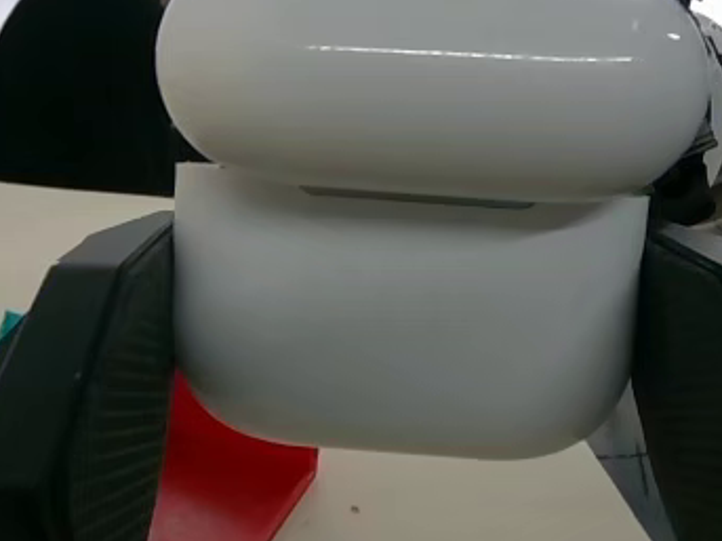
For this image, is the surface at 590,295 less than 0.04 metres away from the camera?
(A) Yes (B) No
(B)
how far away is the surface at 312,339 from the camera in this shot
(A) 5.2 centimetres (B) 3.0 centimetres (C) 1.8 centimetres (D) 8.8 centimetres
(D)
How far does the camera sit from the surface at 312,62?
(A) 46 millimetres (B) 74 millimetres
(B)
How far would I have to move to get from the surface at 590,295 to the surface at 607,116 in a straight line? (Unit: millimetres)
20 millimetres.
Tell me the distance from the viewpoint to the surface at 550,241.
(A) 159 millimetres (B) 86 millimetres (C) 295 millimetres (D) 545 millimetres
(B)
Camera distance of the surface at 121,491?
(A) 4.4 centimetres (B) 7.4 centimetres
(B)
